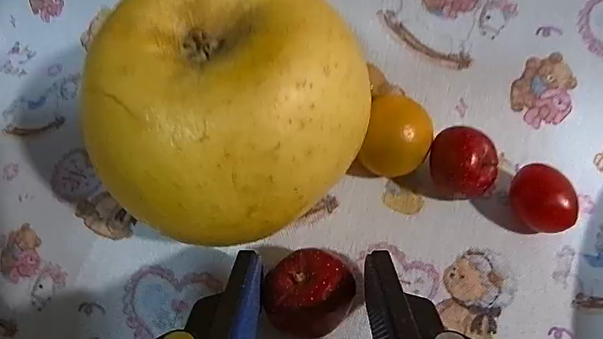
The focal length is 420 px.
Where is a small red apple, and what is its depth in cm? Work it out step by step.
Location: (307, 296)
Opposite edges: (275, 327), (341, 260)
Span in pixels = √((341 − 275)² + (327 − 260)²) = 94 px
Actual span ≈ 2.7 cm
Distance from the camera = focal length × actual span ÷ span in pixels = 420 × 2.7 ÷ 94 = 12.1 cm
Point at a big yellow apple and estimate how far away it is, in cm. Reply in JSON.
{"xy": [228, 84], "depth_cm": 8.9}
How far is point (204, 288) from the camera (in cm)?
13.1
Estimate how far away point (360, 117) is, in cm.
11.1
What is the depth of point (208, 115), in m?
0.088
